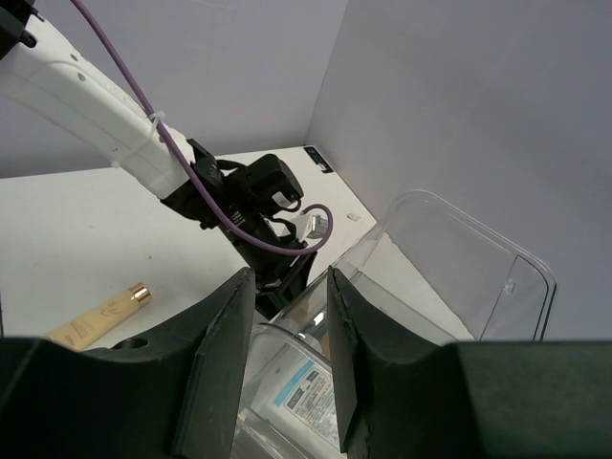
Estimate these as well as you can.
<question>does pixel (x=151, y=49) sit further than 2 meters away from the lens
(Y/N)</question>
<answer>N</answer>
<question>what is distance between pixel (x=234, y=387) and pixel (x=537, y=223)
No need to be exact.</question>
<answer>approx. 0.61 meters</answer>
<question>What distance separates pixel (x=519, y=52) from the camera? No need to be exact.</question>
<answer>approx. 0.55 meters</answer>
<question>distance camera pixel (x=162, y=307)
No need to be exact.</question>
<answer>approx. 0.58 meters</answer>
